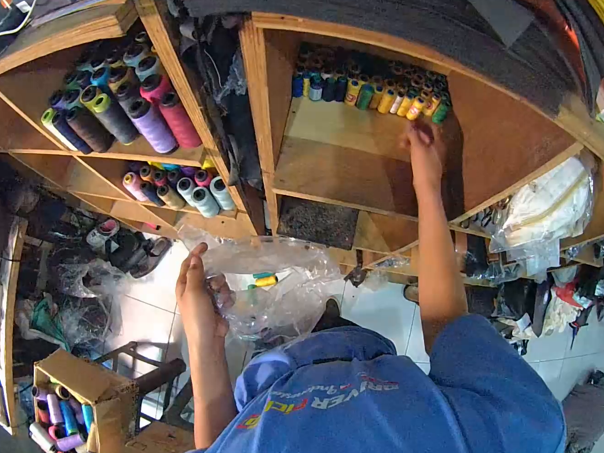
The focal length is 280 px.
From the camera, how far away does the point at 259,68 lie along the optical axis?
24.0cm

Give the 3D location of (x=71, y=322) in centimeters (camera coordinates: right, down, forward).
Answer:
(-115.4, 50.0, 100.7)

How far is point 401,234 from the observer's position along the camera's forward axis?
0.738 meters

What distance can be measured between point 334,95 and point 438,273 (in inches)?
14.24

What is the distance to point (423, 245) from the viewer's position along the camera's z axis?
402 mm

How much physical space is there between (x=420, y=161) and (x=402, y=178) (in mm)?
64

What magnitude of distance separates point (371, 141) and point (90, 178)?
91.0cm

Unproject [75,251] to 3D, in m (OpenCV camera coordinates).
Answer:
(-1.148, 0.131, 1.086)

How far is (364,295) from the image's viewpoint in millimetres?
1323

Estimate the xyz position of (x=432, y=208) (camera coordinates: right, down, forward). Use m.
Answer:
(0.201, -0.027, 0.397)

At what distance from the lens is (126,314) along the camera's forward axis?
1.282m

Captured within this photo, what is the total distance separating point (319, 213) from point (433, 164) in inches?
14.98

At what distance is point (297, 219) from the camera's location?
74.0 cm

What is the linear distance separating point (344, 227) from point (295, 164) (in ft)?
1.007

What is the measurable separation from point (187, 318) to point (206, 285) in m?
0.052

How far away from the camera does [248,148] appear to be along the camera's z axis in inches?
16.15

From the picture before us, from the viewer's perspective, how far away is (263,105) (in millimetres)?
299

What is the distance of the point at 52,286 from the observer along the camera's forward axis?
993 mm
